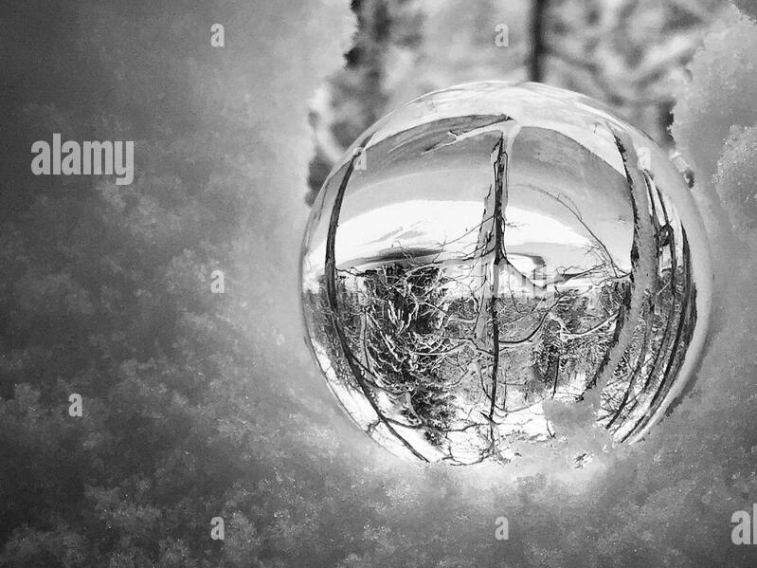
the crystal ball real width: 3 inches
